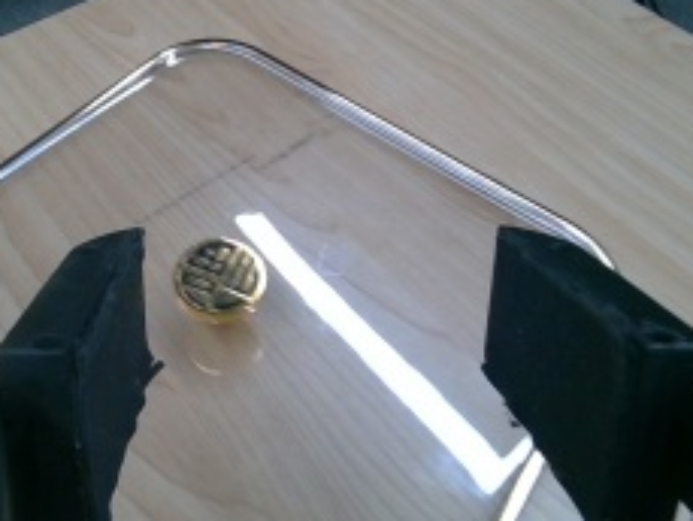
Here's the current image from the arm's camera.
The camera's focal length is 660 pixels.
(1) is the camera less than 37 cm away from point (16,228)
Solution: Yep
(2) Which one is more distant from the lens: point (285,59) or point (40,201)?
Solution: Point (285,59)
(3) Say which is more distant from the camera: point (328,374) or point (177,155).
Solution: Point (177,155)
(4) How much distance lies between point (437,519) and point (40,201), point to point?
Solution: 20.4 cm
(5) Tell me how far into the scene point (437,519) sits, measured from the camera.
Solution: 22.7 cm
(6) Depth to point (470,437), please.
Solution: 24.4 cm
